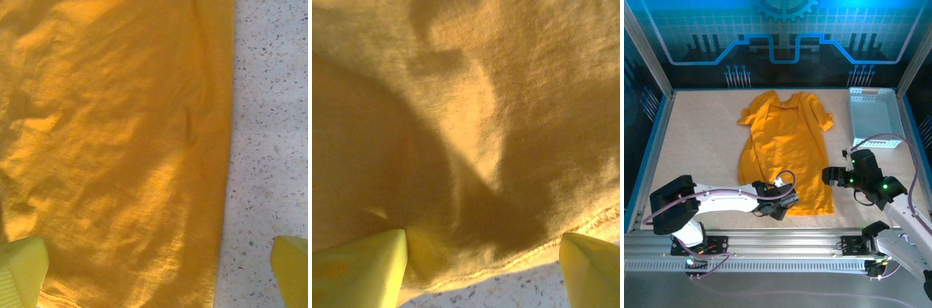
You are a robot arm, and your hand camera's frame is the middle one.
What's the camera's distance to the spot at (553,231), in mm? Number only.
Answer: 94
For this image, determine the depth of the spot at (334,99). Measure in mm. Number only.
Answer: 95
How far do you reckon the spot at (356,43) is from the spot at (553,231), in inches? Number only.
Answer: 3.9
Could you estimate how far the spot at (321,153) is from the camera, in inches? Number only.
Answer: 3.9
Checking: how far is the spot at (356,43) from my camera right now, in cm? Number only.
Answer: 8.6
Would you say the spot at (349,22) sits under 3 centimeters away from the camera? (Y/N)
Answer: N
